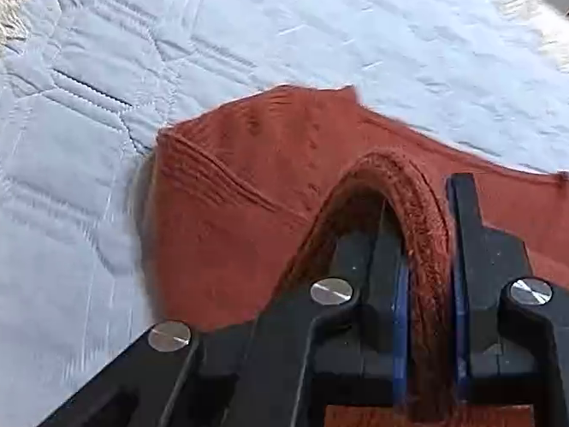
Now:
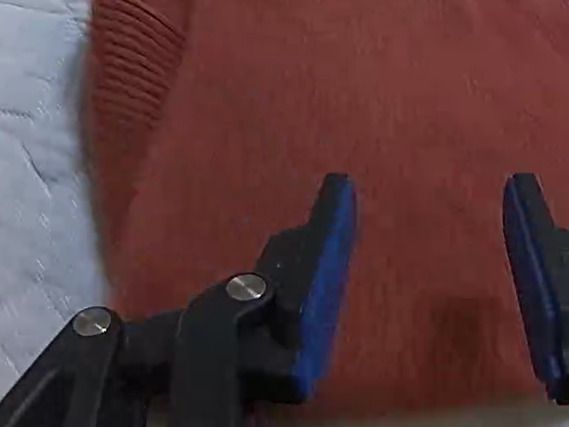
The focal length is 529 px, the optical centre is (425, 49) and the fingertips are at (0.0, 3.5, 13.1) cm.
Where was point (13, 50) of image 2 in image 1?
[79, 154]
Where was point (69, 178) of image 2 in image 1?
[131, 272]
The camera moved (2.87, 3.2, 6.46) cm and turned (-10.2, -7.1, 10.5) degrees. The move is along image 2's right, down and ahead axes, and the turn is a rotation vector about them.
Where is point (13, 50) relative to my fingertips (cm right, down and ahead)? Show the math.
In image 1: (79, 154)
Lens distortion: too large to triangulate
Estimated depth ~ 14.0 cm
Right of the camera ~ -14.1 cm
Down from the camera ~ 0.0 cm
From the fingertips = (right, down, depth) - fingertips = (-14.1, 0.0, 14.0) - (0.0, 3.5, 13.1) = (-14.1, -3.5, 0.9) cm
Would the fingertips close on that exact spot? no
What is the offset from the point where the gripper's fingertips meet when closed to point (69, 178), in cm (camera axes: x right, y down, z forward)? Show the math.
In image 1: (131, 272)
Lens distortion: too large to triangulate
Estimated depth ~ 12.6 cm
Right of the camera ~ -10.4 cm
Down from the camera ~ 3.8 cm
From the fingertips = (right, down, depth) - fingertips = (-10.4, 3.8, 12.6) - (0.0, 3.5, 13.1) = (-10.4, 0.3, -0.5) cm
Would the fingertips close on that exact spot? no
